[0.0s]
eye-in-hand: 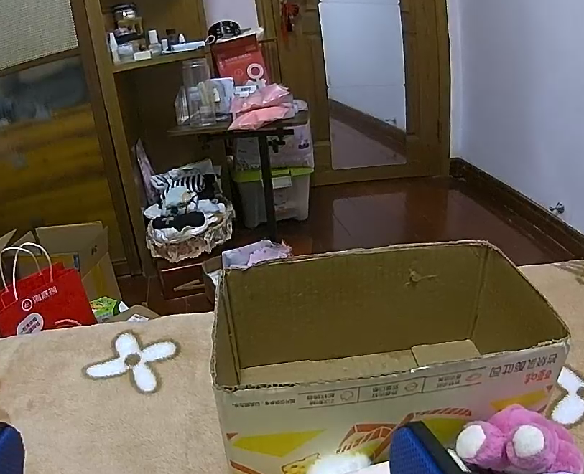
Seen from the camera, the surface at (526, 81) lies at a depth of 1576 mm.
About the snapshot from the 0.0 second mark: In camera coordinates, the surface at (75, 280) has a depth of 924 mm.
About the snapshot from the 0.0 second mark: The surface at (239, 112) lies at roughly 1168 mm from the camera.
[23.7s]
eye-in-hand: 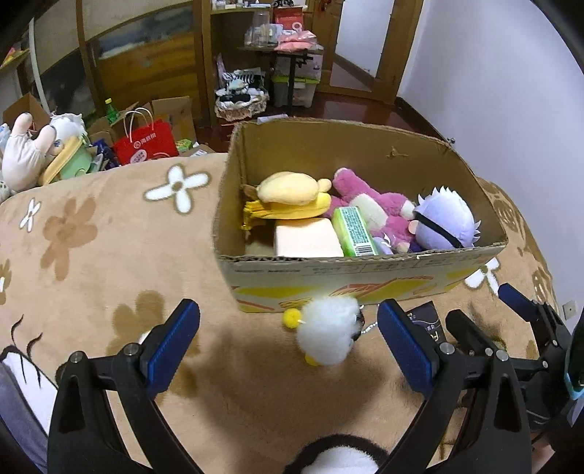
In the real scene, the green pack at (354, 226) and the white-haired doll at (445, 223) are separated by 87 mm, point to point.
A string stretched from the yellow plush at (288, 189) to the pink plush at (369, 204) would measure 97 mm.
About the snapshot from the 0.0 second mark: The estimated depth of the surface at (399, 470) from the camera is 99 mm.
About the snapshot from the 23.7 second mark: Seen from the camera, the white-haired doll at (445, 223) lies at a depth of 166 mm.
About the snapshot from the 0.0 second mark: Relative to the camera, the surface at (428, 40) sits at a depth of 1933 mm.
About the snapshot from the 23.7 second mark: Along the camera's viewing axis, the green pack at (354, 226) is 194 mm out.
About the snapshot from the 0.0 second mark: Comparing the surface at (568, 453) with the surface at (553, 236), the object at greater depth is the surface at (553, 236).
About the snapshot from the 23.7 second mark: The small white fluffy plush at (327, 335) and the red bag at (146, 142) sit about 852 mm from each other.
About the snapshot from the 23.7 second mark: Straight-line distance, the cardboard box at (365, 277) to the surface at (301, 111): 1468 mm.
